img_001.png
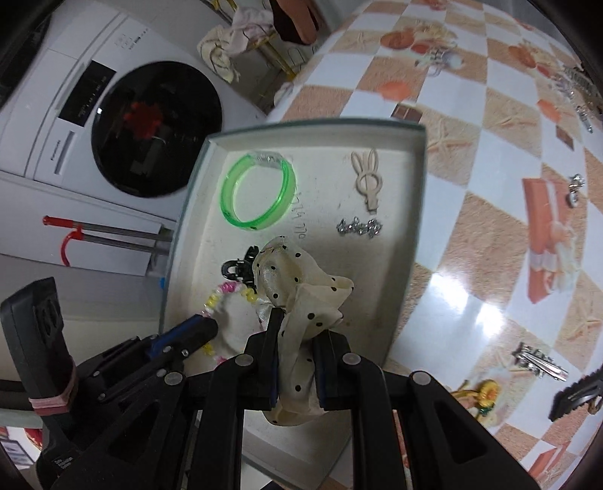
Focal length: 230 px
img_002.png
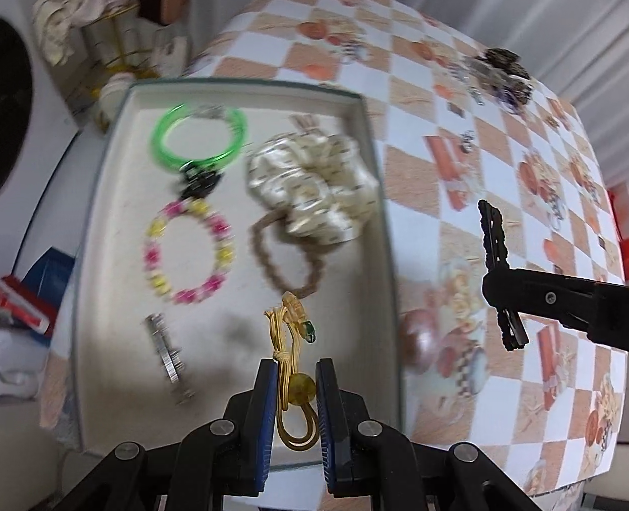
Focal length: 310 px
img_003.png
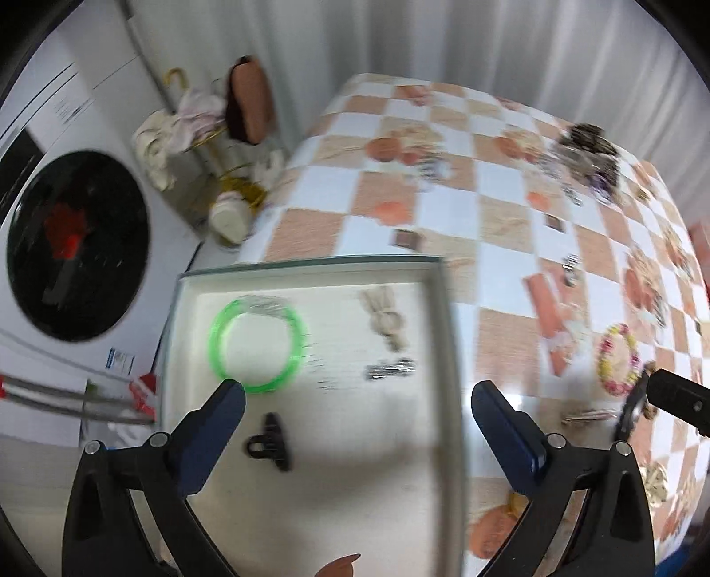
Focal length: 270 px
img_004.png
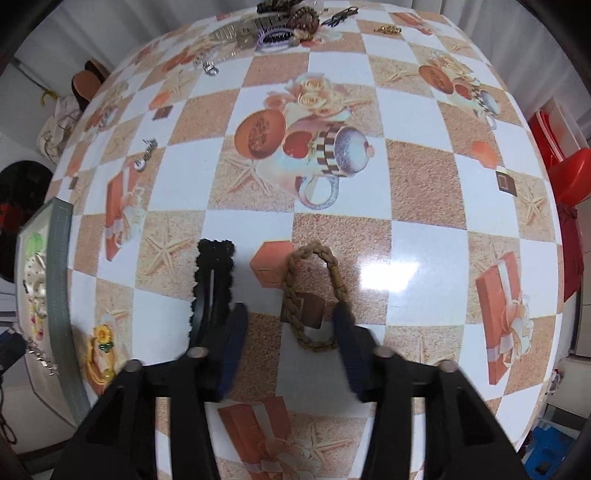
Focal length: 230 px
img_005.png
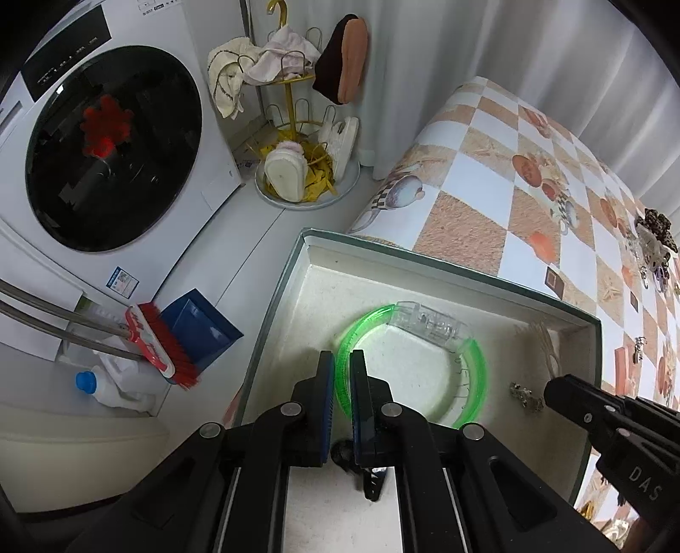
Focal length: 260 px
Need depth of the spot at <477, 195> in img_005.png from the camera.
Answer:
About 19.0 cm
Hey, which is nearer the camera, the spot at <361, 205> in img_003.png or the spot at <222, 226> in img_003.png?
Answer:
The spot at <361, 205> in img_003.png
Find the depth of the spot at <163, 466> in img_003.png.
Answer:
About 5.0 cm
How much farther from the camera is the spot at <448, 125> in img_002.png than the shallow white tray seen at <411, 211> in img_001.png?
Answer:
19.0 cm
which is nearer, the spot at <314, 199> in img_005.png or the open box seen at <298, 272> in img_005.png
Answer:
The open box seen at <298, 272> in img_005.png
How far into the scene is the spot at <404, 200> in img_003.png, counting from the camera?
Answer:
About 25.3 cm
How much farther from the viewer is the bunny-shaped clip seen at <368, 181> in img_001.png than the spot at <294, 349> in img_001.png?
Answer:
About 7.7 cm
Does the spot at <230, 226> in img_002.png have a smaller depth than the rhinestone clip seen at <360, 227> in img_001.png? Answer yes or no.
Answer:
No
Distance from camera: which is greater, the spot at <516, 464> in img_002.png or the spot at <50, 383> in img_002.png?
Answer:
The spot at <516, 464> in img_002.png
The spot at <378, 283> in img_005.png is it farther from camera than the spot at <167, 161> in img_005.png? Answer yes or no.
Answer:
No
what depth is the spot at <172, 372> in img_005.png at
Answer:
About 49.9 cm
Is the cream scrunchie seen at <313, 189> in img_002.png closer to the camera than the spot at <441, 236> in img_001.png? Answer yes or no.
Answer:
No
